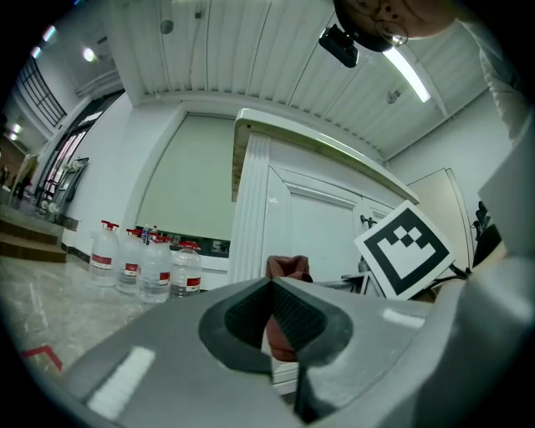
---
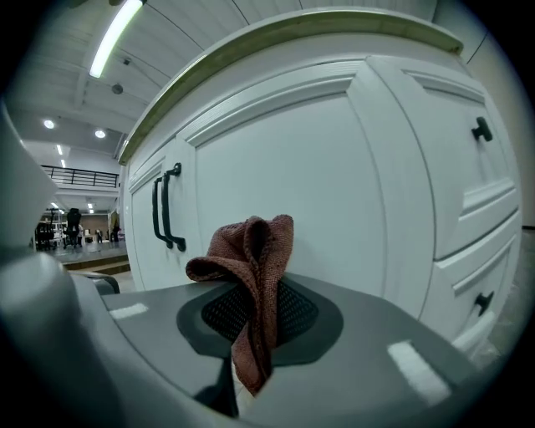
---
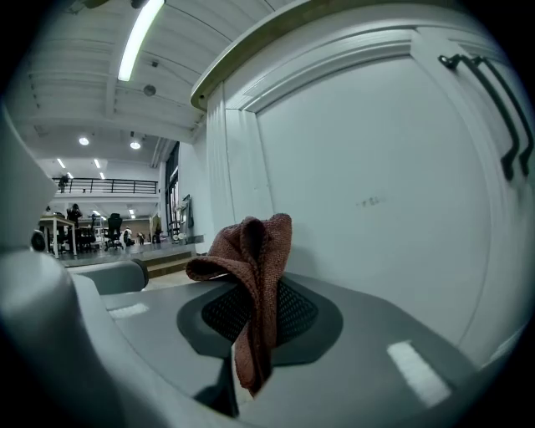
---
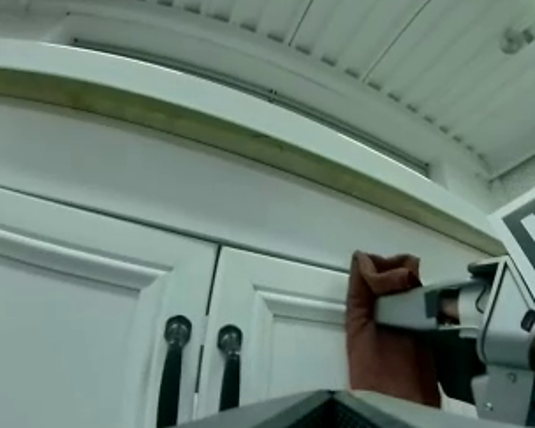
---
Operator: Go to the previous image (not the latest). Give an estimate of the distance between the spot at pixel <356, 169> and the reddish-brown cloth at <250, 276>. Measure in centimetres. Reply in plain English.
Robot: Between the spot at pixel <356, 169> and the reddish-brown cloth at <250, 276>, the distance is 11.0 cm.
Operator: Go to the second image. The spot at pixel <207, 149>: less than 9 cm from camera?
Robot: No.
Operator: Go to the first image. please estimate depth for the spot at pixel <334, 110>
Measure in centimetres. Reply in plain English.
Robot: The camera is separated from the spot at pixel <334, 110> by 172.9 cm.
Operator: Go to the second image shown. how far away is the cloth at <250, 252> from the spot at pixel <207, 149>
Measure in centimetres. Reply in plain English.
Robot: The distance from the spot at pixel <207, 149> to the cloth at <250, 252> is 13.7 cm.
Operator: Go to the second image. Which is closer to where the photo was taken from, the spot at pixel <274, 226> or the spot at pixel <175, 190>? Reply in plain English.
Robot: Looking at the spot at pixel <274, 226> and the spot at pixel <175, 190>, the camera sits closer to the spot at pixel <274, 226>.
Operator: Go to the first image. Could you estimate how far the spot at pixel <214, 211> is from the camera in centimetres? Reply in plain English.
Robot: From the lens, the spot at pixel <214, 211> is about 137.1 cm away.
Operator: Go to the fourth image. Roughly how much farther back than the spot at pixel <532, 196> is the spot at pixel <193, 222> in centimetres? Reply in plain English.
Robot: Along the optical axis, the spot at pixel <193, 222> is offset behind the spot at pixel <532, 196> by 11.3 cm.
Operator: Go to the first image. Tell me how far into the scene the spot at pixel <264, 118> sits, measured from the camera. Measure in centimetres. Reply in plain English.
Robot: The spot at pixel <264, 118> is at a depth of 25.1 cm.
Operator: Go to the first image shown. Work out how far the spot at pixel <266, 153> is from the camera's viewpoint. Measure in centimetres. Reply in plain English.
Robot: The spot at pixel <266, 153> has a depth from the camera of 25.8 cm.
